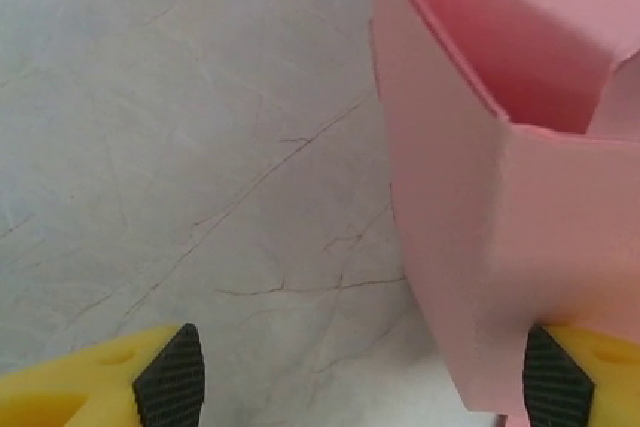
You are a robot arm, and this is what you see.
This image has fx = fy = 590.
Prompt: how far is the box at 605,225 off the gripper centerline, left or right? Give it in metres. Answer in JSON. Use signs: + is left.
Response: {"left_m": -0.030}

